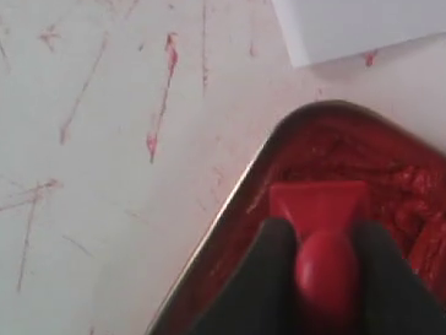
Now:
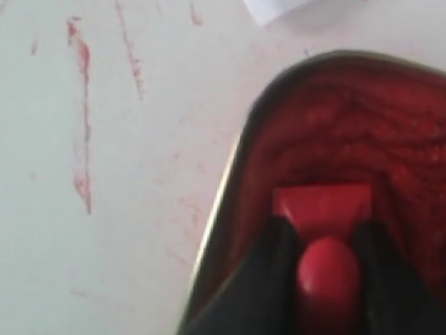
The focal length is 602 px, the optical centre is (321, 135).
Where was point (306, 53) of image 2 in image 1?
[320, 93]
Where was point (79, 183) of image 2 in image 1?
[149, 141]
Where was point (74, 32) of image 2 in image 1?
[170, 42]
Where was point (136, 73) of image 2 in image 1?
[205, 78]
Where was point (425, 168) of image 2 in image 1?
[378, 186]
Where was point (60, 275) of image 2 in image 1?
[122, 199]
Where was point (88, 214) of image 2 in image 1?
[150, 163]
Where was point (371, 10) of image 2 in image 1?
[369, 74]
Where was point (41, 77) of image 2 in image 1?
[141, 66]
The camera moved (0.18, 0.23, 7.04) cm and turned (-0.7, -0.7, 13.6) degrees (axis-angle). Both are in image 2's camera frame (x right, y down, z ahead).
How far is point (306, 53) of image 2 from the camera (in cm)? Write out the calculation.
Same point in image 1: (320, 93)
Lens distortion: small
With the camera's turn undone = (320, 93) rotated by (0.7, 0.7, -13.6) degrees = (317, 86)
Shift in y = 86 - 53 = 33 px
Pixels from centre = 86 - 135 = -49 px
Depth = (focal length · move down - pixels from centre · move ahead) / shift = (602 · 0.23 - (-49) · 7.04) / 33 = (138.46 - (-344.96)) / 33 = 483.42 / 33 = 14.6 cm
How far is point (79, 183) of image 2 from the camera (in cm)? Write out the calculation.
Same point in image 1: (149, 141)
Lens distortion: small
With the camera's turn undone = (149, 141) rotated by (0.7, 0.7, -13.6) degrees = (162, 173)
Shift in x = 162 - 79 = 83 px
Pixels from centre = 162 - 321 = -159 px
Depth = (focal length · move right - pixels from centre · move ahead) / shift = (602 · 0.18 - (-159) · 7.04) / 83 = (108.36 - (-1119.36)) / 83 = 1227.72 / 83 = 14.8 cm
